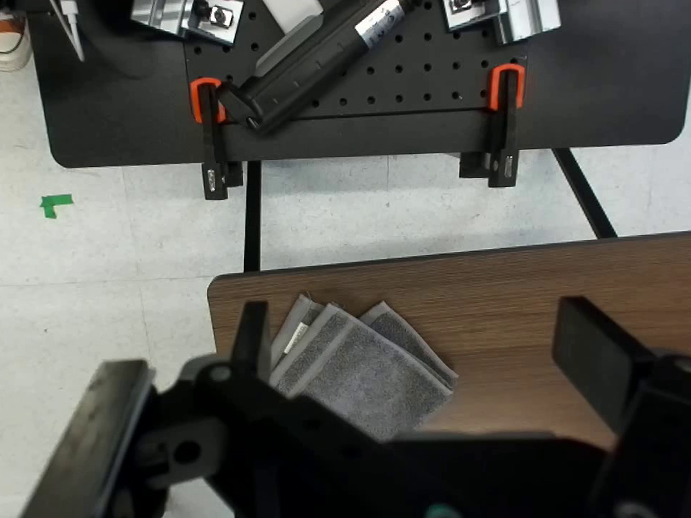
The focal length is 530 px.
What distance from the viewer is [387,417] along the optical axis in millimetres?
604

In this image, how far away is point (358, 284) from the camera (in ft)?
1.842

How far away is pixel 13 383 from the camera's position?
1.376m

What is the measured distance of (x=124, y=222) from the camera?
1.269 meters

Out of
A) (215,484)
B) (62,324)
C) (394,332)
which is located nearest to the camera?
(215,484)

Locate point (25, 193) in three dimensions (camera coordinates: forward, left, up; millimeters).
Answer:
(1238, 765, 156)

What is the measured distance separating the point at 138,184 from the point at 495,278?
964 millimetres

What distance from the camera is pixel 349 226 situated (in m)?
1.288

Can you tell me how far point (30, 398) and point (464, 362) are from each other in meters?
1.290

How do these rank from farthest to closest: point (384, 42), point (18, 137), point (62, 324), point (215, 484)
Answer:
point (62, 324) > point (18, 137) > point (384, 42) > point (215, 484)

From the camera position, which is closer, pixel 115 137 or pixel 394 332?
pixel 115 137

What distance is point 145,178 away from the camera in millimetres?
1240

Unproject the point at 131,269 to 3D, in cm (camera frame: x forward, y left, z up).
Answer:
(130.4, 53.6, -2.6)

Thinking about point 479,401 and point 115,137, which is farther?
point 479,401

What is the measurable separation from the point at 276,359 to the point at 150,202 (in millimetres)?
821

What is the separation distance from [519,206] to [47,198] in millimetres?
1131

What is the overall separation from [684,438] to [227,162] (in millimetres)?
473

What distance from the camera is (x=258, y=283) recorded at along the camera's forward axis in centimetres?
55.6

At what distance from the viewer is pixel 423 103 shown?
1.648ft

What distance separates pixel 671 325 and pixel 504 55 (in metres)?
0.343

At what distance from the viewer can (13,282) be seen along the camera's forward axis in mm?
1298

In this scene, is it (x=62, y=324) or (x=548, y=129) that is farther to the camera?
(x=62, y=324)

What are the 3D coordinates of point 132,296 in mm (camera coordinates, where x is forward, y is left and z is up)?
(1325, 541, -95)
